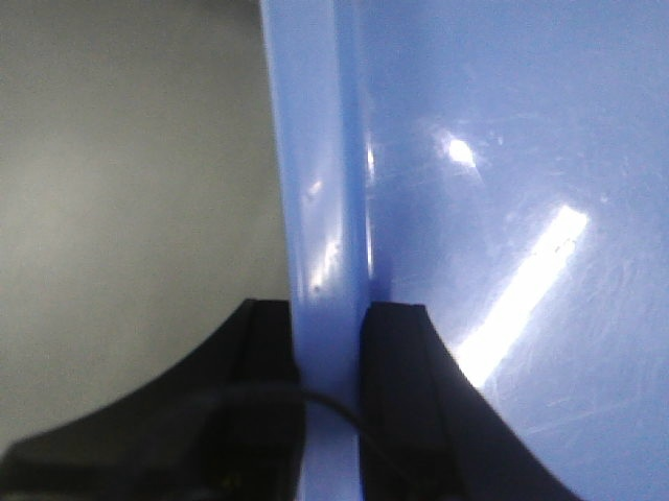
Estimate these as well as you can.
point (576, 303) distance from viewpoint: 160 mm.
viewer distance to point (644, 33): 148 mm.
depth difference (point (584, 162) farther than point (218, 352)): 63 mm.
proximity winner point (591, 306) vs point (432, 431): Point (432, 431).
point (640, 56) distance to camera: 148 mm.
est. distance point (640, 56) to point (644, 33): 6 mm.
Euclidean point (584, 162)–point (591, 306): 45 mm.
